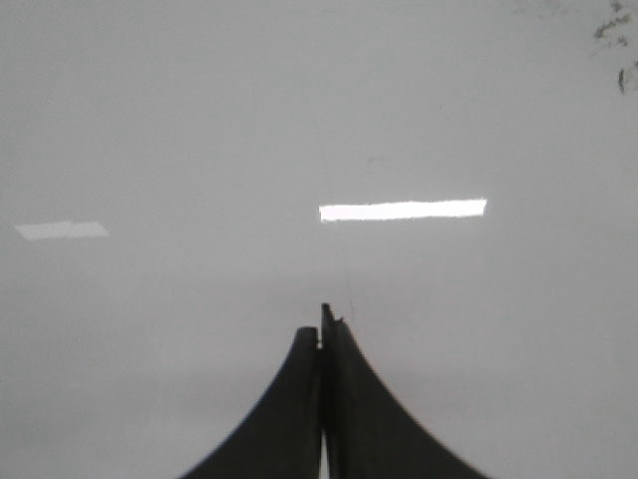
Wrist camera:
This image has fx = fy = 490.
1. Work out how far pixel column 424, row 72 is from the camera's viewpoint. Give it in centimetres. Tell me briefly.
Along the camera's viewing axis, pixel column 424, row 72 is 32 cm out.
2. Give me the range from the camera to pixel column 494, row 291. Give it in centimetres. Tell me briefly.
The estimated depth of pixel column 494, row 291 from the camera is 31 cm.
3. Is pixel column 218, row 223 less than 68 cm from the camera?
Yes.
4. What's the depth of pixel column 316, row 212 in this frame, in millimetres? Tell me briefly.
Pixel column 316, row 212 appears at a camera distance of 320 mm.
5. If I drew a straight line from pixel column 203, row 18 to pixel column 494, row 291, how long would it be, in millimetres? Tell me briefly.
The distance separating pixel column 203, row 18 and pixel column 494, row 291 is roughly 260 mm.
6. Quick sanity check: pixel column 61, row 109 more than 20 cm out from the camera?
Yes.
